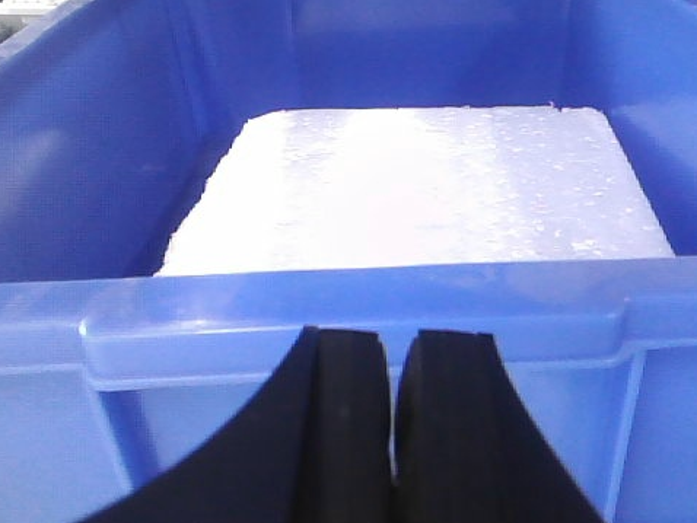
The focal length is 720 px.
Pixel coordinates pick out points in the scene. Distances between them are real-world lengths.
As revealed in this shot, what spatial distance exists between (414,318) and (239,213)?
245 millimetres

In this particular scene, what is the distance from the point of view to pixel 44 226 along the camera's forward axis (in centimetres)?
34.8

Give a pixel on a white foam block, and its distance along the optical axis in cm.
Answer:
[413, 188], 39.8 cm

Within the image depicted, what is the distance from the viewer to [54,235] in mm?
355

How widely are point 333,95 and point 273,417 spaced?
0.548 metres

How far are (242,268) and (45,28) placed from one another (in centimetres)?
16.1

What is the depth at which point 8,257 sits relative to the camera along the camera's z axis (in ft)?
1.029

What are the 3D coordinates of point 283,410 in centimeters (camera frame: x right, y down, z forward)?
(-0.8, 1.9, 9.4)

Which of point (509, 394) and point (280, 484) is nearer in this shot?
point (280, 484)

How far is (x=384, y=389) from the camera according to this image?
103 millimetres

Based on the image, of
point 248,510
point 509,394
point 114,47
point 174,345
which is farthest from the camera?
point 114,47

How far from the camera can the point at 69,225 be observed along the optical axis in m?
0.373

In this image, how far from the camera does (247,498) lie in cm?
7.7

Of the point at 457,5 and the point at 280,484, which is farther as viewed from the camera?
the point at 457,5

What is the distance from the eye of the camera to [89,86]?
40.9 centimetres

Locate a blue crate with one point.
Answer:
(362, 321)

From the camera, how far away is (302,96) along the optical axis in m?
0.617

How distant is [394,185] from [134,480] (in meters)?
0.236

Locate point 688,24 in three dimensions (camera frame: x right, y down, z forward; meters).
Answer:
(0.167, -0.117, 0.347)
